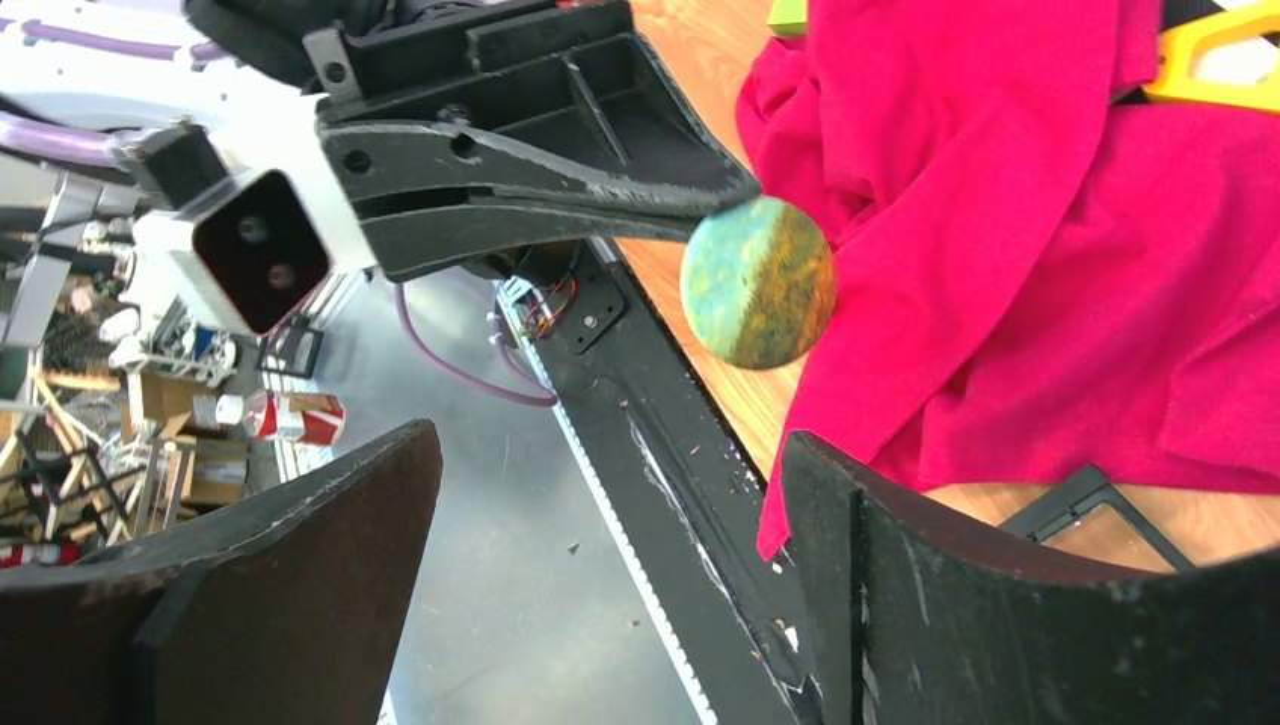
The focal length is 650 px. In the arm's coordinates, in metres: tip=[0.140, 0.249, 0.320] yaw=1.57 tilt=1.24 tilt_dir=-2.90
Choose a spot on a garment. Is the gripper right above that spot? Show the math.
Garment: at (1051, 219)
Spot straight below the gripper: (926, 501)
Offset right in the picture ≈ 0.090 m
Offset up in the picture ≈ 0.140 m
Picture right, in the arm's axes = (cos(yaw), sin(yaw)) = (cos(1.57), sin(1.57)) = (0.001, 1.000)
Picture up, in the arm's axes = (-sin(yaw), cos(yaw)) = (-1.000, 0.001)
Move = offset right · picture right + offset up · picture up = 0.090 · (0.001, 1.000) + 0.140 · (-1.000, 0.001) = (-0.140, 0.090) m
Goal = tip + move = (0.140, 0.249) + (-0.140, 0.090) = (0.000, 0.339) m
Distance to move = √((-0.140)² + 0.090²) = 0.166 m
Lined up (within 0.02 m)? 0.166 ≥ 0.02, so no
